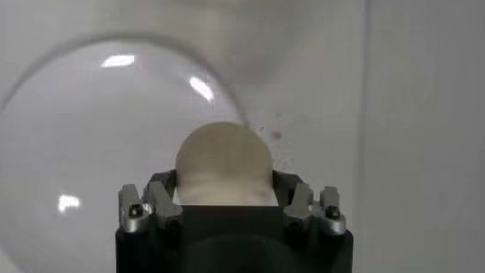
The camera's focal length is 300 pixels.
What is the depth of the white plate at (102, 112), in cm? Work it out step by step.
True size ~ 30.6 cm
Opposite edges: (4, 248), (175, 51)
Apparent size = sqrt((175 - 4)**2 + (248 - 51)**2) = 261 px
Depth = focal length * true size / apparent size = 300 * 30.6 / 261 = 35.2 cm
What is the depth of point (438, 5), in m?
0.393
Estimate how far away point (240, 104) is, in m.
0.412
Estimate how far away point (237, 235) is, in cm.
13.7
